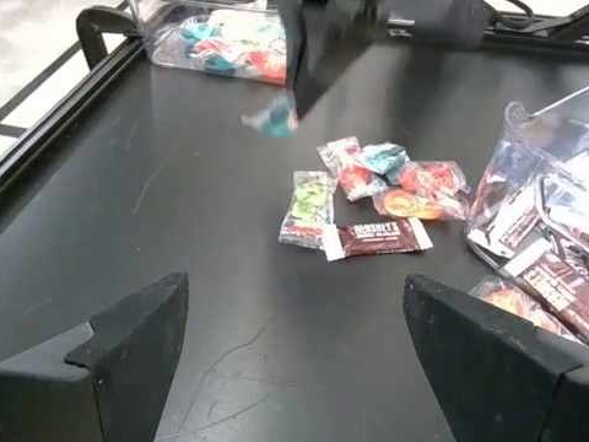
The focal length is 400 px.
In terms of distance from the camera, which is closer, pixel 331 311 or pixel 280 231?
pixel 331 311

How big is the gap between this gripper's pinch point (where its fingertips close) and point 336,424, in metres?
0.153

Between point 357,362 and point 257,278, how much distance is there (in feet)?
0.293

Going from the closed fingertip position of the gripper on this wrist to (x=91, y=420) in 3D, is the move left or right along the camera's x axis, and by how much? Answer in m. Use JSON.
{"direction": "left", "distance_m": 0.031}

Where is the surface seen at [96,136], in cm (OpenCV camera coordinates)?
(-20.2, -8.6, 38.8)

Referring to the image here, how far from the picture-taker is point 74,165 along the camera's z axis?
360mm

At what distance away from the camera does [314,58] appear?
0.836 ft

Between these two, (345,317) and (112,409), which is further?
(345,317)

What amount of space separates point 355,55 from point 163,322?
239mm

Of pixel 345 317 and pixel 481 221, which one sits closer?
pixel 345 317

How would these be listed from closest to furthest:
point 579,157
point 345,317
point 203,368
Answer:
point 203,368 < point 345,317 < point 579,157

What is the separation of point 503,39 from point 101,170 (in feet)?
1.631

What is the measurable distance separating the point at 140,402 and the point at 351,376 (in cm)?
19.3

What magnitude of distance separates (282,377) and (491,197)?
184 mm

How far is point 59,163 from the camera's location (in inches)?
14.22

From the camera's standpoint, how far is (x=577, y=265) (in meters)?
0.272

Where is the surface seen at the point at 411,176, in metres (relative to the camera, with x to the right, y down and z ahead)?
(0.096, -0.037, 0.339)

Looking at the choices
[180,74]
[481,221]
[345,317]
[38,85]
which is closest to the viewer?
[345,317]

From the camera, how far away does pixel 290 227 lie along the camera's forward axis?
12.39 inches

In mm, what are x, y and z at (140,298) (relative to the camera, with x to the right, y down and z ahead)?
(-33, 17, 83)

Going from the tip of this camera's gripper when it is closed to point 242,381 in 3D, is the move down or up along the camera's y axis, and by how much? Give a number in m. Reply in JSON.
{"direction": "down", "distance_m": 0.078}

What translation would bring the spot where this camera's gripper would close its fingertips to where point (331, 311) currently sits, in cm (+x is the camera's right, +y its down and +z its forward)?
(2.4, 4.1, 16.3)

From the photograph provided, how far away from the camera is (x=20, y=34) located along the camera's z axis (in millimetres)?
2280

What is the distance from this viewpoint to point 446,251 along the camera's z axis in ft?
1.017

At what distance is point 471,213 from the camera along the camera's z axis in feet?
0.995

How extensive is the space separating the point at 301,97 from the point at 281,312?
0.481ft

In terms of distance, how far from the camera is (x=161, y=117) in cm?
41.1
